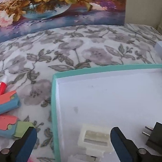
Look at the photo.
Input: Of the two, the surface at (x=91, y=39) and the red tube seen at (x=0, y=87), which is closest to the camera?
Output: The red tube seen at (x=0, y=87)
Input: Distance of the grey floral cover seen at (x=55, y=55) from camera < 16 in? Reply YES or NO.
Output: YES
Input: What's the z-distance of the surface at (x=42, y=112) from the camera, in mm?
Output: ~190 mm
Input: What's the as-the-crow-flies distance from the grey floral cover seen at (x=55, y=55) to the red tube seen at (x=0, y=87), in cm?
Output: ~15.4 cm
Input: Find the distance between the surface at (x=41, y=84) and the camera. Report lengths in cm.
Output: ~22.6 cm
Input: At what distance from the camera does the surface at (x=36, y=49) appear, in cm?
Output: ~30.0 cm
